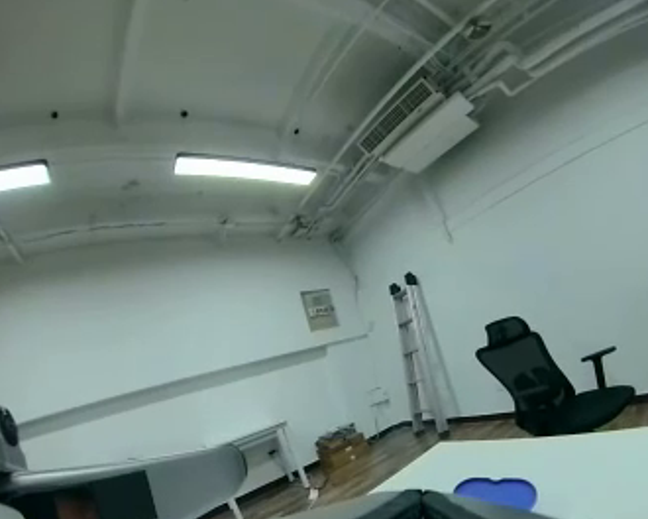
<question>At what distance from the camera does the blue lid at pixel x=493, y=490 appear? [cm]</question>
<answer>23.6</answer>
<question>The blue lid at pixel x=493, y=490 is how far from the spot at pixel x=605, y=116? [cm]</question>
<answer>282.6</answer>
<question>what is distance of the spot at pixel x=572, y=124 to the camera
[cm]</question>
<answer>193.1</answer>
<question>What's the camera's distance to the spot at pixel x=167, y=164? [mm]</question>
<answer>2935</answer>
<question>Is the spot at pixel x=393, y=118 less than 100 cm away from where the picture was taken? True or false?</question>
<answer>False</answer>
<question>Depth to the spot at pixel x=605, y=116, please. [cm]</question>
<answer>169.2</answer>
